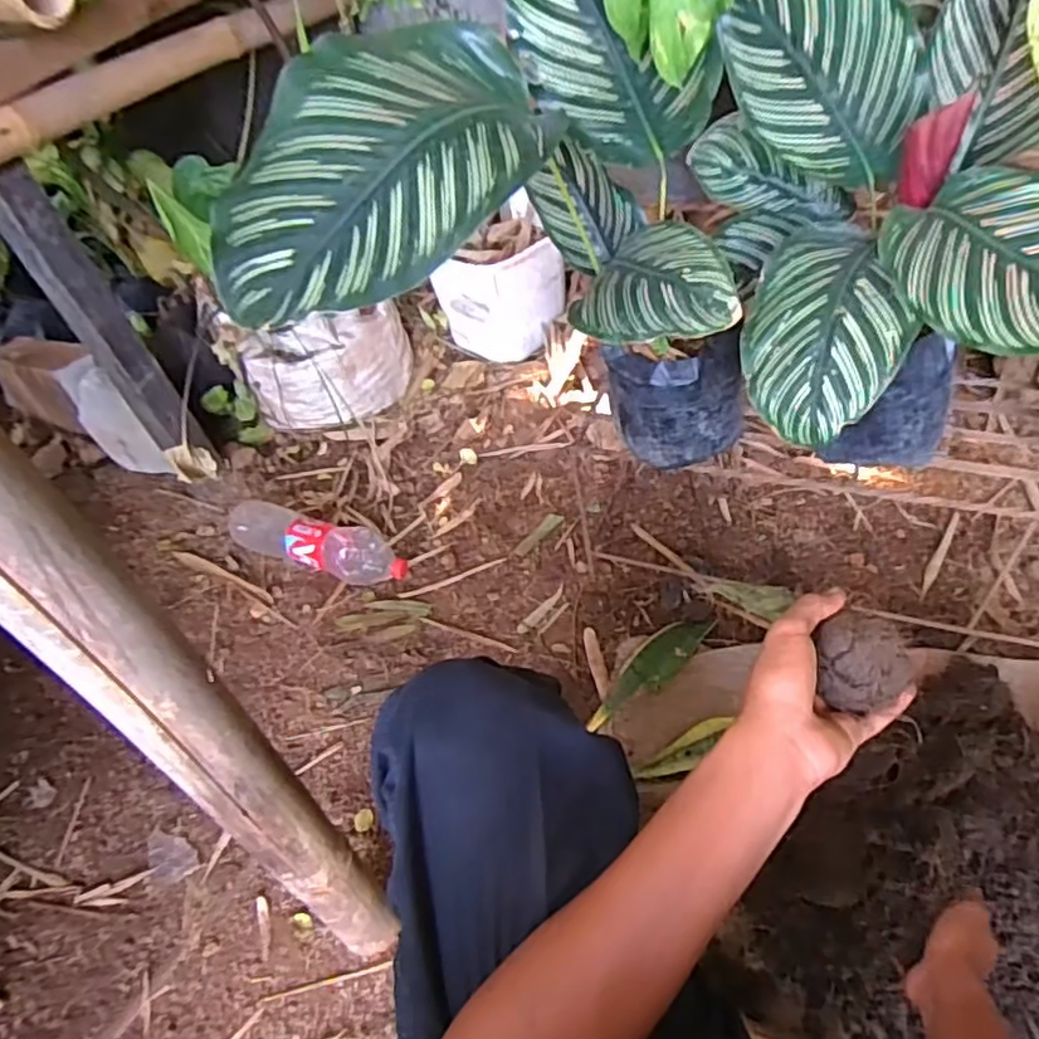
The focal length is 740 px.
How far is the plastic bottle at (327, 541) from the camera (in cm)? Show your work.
Edges: (229, 513), (407, 573)
Real size ≈ 31.1 cm
Size in the image = sqrt((407 - 229)^2 + (573 - 513)^2) = 188 px
Distance from the camera = focal length * real size / size in the image = 740 * 31.1 / 188 = 122.4 cm
